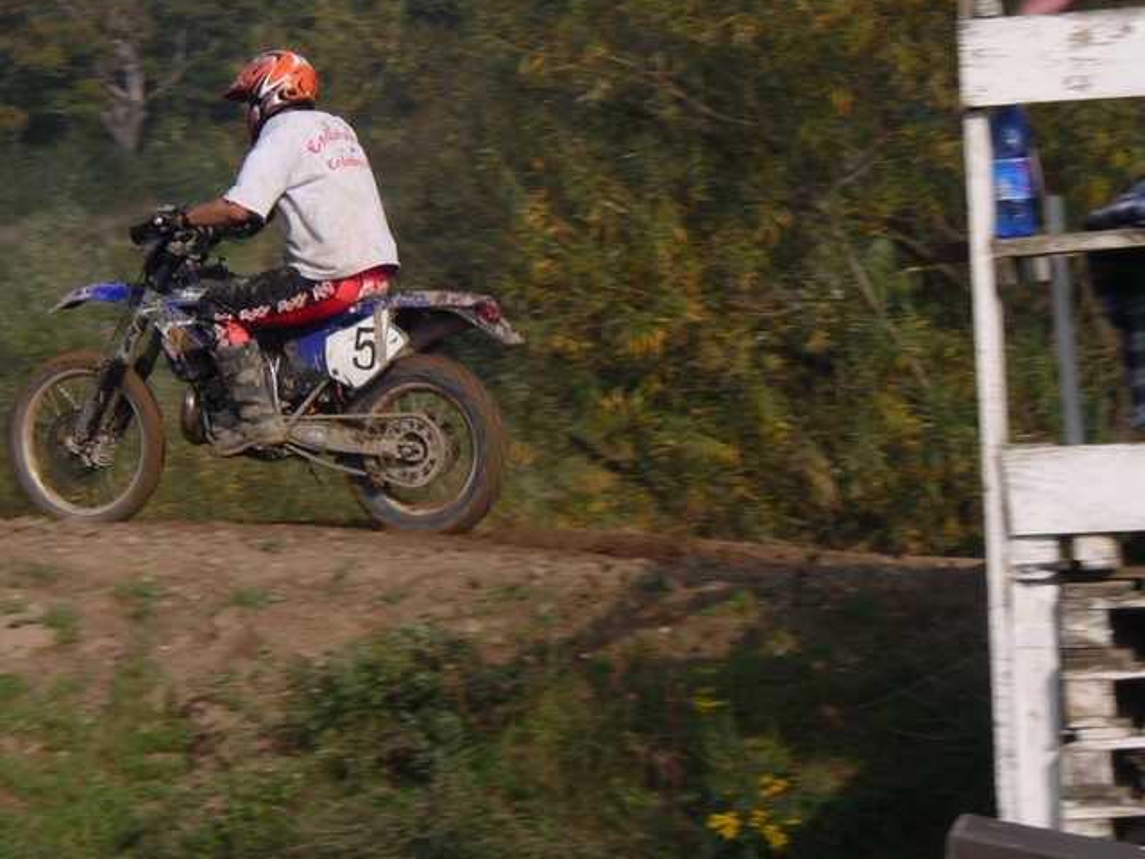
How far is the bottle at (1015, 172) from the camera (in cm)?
860.0
